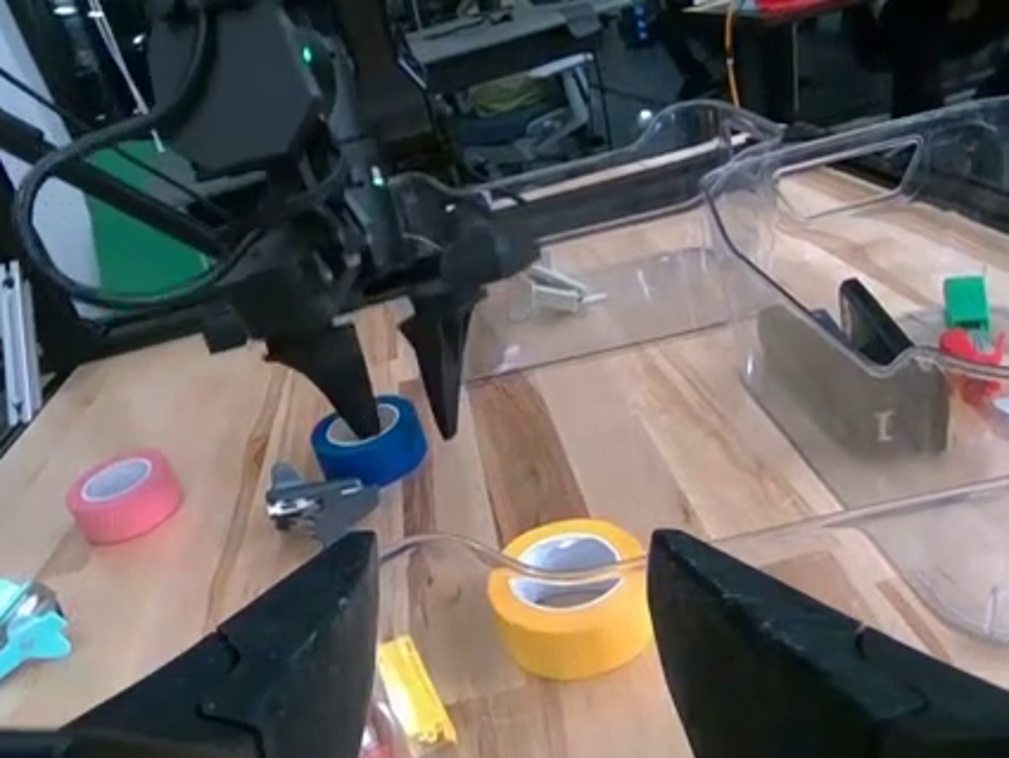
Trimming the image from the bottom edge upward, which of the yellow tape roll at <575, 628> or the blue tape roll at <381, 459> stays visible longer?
the blue tape roll
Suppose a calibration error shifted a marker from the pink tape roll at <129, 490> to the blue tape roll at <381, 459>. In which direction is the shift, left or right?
right
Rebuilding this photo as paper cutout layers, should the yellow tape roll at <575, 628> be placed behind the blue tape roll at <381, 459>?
no
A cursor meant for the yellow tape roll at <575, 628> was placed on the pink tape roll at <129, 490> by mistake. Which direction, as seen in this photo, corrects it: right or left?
right
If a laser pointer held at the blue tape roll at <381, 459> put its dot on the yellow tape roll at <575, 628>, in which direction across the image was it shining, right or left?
right
